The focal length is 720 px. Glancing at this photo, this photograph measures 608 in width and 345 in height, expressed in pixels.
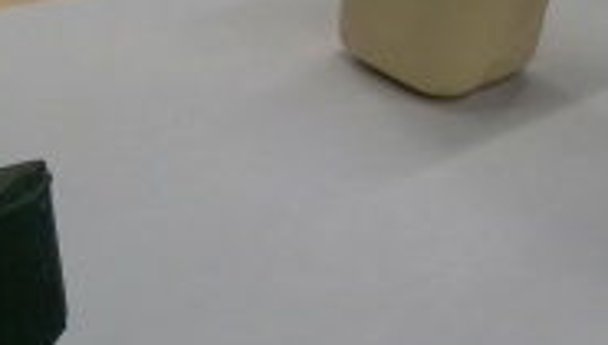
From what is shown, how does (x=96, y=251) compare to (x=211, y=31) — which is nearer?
(x=96, y=251)

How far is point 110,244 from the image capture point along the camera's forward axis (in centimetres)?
24.9

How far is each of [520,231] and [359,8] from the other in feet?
0.462

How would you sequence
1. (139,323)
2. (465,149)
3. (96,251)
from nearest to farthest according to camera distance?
(139,323) < (96,251) < (465,149)

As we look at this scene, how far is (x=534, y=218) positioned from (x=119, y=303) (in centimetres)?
15.4

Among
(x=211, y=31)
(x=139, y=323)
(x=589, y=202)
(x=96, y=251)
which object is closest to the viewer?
(x=139, y=323)

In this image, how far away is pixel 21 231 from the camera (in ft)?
0.275

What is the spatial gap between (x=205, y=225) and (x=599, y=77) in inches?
9.26

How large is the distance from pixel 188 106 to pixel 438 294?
0.498 feet

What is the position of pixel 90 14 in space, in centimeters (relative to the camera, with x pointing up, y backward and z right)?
(8.9, -40.8, -11.9)

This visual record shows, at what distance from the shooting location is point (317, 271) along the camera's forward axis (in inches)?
9.51

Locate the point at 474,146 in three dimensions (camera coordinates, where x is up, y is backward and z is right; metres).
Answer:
(0.011, -0.310, 0.075)

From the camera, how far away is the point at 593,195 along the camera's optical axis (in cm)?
28.3

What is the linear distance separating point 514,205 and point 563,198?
0.022 metres

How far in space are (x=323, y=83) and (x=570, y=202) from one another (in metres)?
0.132

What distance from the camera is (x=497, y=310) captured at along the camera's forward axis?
0.751 ft

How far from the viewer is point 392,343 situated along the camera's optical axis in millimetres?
217

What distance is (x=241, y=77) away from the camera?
0.354m

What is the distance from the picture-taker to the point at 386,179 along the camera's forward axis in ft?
0.943

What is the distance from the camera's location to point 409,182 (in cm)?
28.7

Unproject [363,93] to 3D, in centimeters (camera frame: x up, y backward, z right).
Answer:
(3.8, -34.5, 2.9)

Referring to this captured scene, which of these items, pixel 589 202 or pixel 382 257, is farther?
pixel 589 202

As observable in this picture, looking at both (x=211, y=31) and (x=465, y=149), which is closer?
(x=465, y=149)
